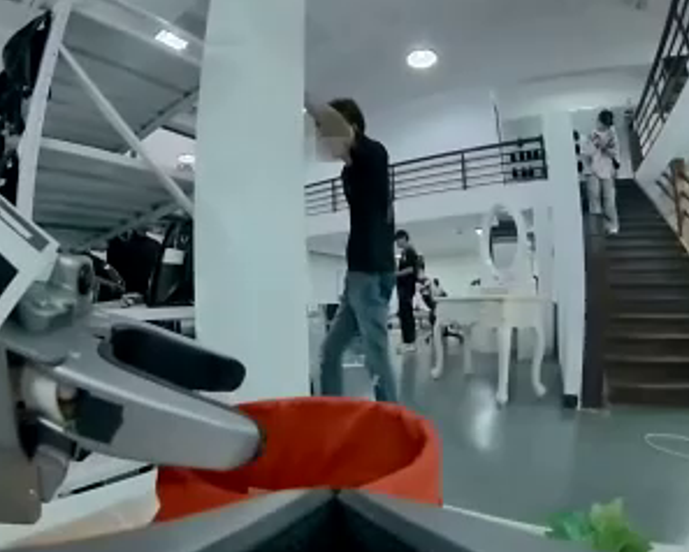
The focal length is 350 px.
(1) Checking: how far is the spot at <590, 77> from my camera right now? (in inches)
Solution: 210.5in
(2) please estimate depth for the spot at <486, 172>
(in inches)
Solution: 253.8in
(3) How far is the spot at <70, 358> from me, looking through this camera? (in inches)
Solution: 5.0in
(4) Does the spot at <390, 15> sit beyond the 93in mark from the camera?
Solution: yes
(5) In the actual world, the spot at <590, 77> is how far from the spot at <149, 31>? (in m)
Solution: 7.370m
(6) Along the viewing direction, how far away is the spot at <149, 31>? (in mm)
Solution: 896mm
